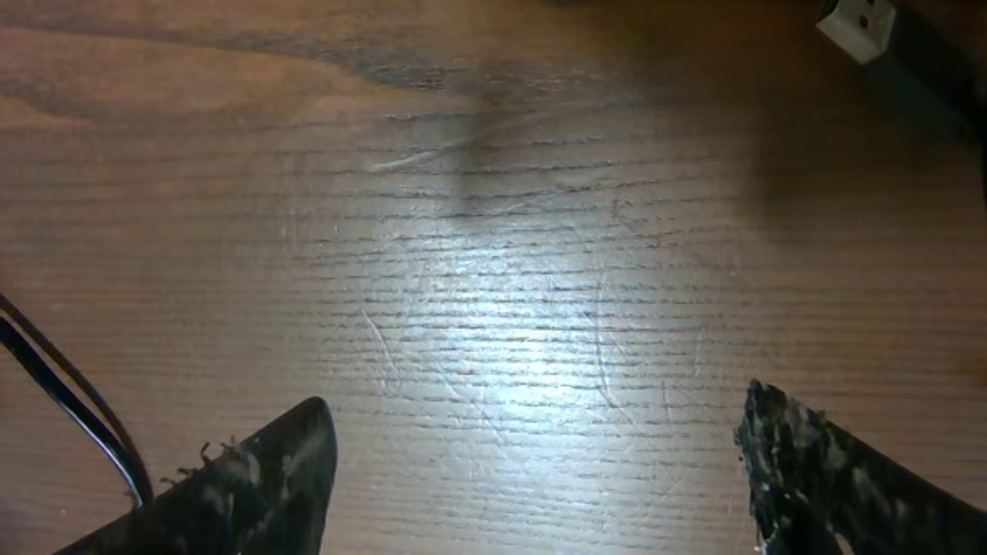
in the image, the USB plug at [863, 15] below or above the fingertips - above
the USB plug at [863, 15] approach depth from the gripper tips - 3 cm
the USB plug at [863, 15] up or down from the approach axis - up
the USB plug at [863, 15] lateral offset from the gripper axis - 6 cm to the right
